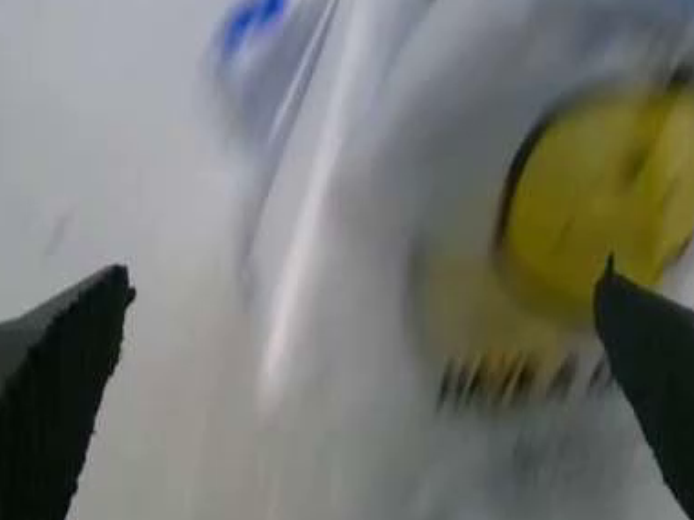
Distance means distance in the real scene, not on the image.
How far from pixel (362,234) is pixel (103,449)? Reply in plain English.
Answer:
Roughly 16.2 centimeters.
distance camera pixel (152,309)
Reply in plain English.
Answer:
That's 31.4 centimeters.
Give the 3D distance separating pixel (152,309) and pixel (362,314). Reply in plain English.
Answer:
Straight line: 11.7 centimeters.
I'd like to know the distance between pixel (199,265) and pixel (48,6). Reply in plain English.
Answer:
12.6 centimeters or so.
